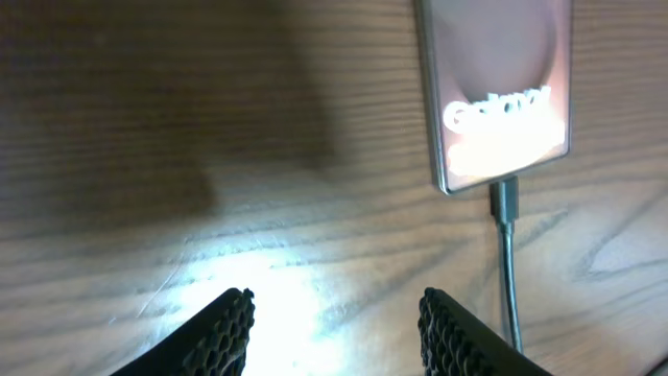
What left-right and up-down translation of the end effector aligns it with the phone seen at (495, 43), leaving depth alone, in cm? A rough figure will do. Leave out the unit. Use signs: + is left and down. -7, -6
